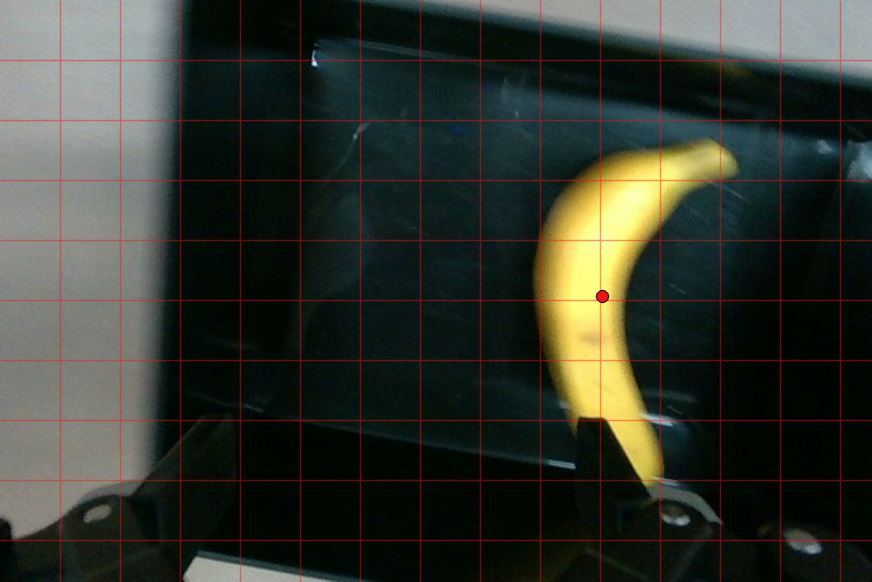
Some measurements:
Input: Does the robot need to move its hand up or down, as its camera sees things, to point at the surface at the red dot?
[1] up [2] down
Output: 1
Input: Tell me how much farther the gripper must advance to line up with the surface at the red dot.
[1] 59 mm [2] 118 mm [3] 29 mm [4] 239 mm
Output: 2
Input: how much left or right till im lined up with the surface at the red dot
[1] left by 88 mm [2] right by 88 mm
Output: 2
